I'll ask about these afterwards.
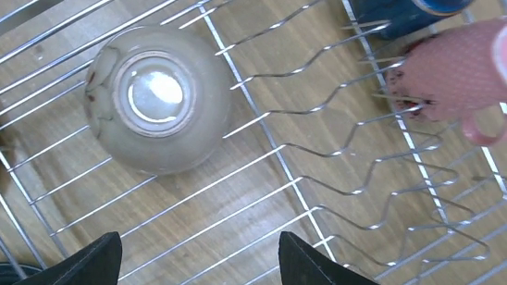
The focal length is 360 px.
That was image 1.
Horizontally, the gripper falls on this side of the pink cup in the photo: left
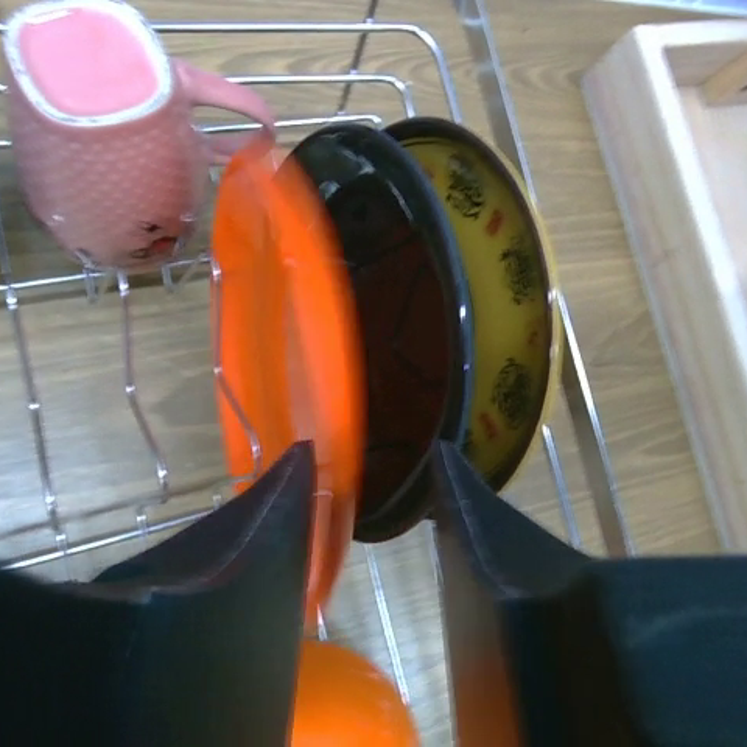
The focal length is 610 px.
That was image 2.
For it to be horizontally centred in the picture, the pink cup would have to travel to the right.
